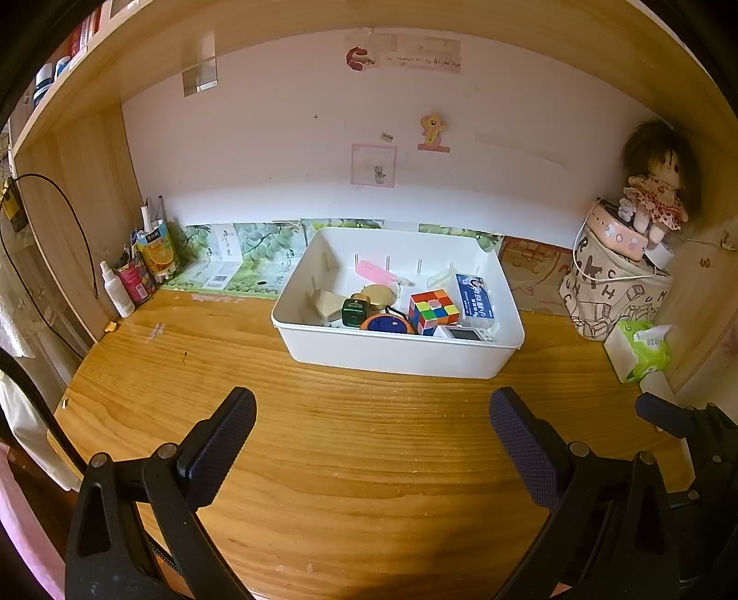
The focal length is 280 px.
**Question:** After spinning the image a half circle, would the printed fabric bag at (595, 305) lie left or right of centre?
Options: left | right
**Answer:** left

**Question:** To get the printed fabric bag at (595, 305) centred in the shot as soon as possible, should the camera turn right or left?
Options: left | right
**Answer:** right

